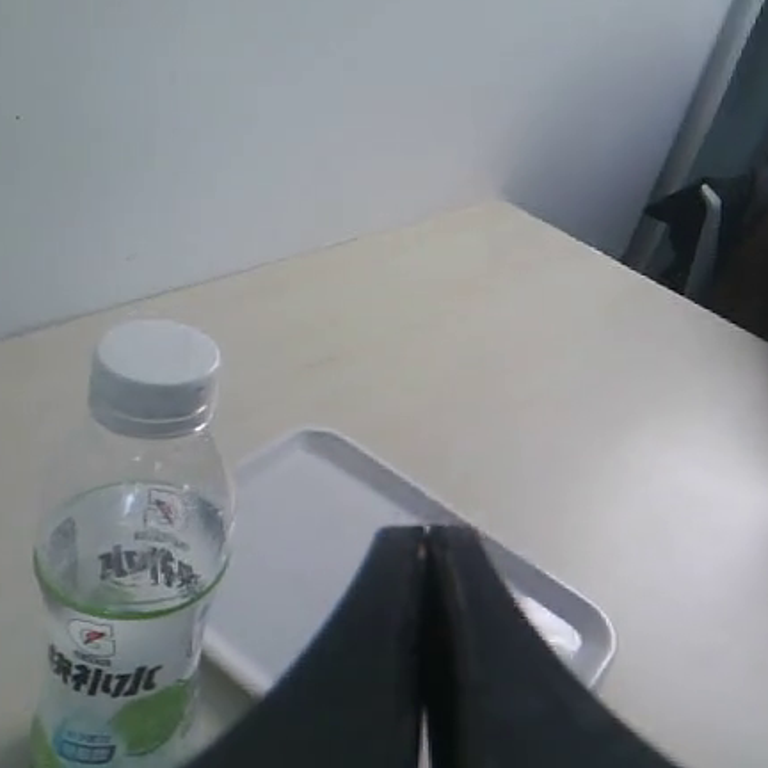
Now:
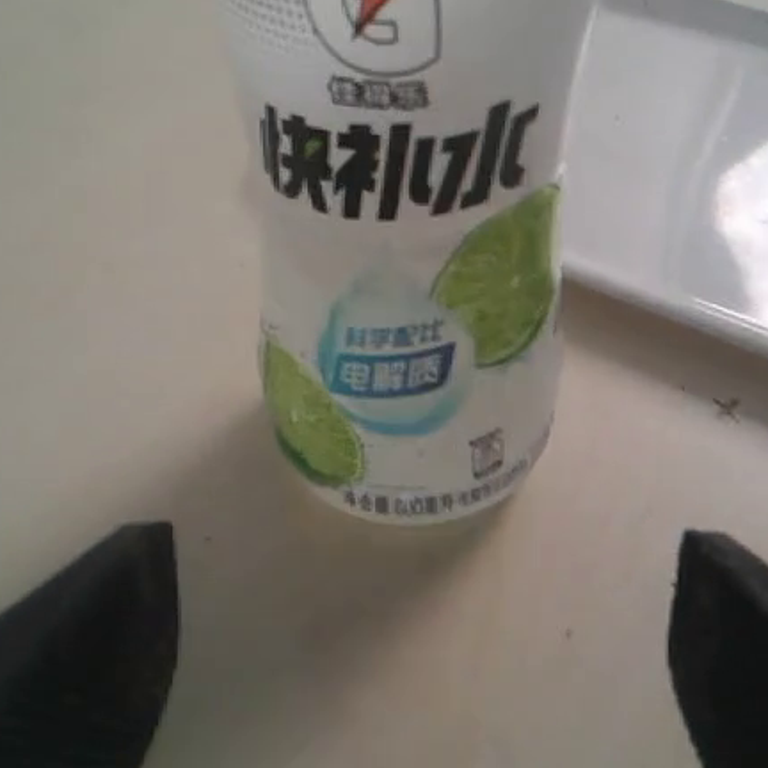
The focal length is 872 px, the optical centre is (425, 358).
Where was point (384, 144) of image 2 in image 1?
[92, 672]
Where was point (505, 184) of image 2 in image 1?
[145, 689]
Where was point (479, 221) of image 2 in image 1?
[132, 700]
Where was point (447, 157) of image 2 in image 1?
[117, 680]
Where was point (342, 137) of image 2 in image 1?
[76, 666]
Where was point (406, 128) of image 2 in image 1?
[100, 670]
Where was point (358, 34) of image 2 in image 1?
[85, 644]
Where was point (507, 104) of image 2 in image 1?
[144, 666]
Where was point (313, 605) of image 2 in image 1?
out of view
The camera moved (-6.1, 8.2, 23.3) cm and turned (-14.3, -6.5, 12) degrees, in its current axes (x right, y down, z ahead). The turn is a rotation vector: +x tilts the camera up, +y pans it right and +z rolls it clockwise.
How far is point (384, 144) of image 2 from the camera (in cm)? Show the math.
Same point in image 1: (92, 672)
Lens distortion: small
Without the rotation = (92, 672) rotated by (14.3, 6.5, -12) degrees = (261, 483)
Disparity in y = 483 - 144 = 339 px
Pixels from centre = 483 - 358 = 125 px
Depth = (focal length × move down - pixels from centre × move ahead) / disparity = (872 × 8.2 - 125 × 23.3) / 339 = (7150.4 - 2912.5) / 339 = 4237.9 / 339 = 12.5 cm
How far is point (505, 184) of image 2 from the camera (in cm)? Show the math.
Same point in image 1: (145, 689)
Lens distortion: small
Without the rotation = (145, 689) rotated by (14.3, 6.5, -12) degrees = (311, 489)
Disparity in y = 489 - 184 = 305 px
Pixels from centre = 489 - 358 = 131 px
Depth = (focal length × move down - pixels from centre × move ahead) / disparity = (872 × 8.2 - 131 × 23.3) / 305 = (7150.4 - 3052.3) / 305 = 4098.1 / 305 = 13.4 cm
